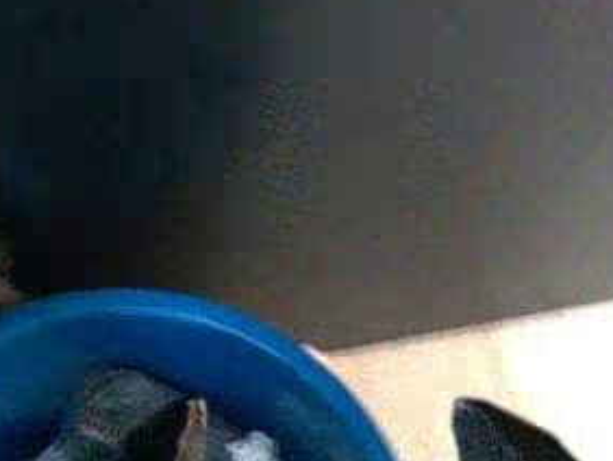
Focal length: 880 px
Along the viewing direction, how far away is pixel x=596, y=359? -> approximately 71.1 cm
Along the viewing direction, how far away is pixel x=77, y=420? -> approximately 46.1 cm
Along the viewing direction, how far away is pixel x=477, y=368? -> approximately 69.2 cm
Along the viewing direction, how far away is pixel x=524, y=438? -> approximately 9.9 cm
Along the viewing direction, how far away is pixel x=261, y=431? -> approximately 50.5 cm
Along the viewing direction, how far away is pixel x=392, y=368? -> approximately 68.1 cm
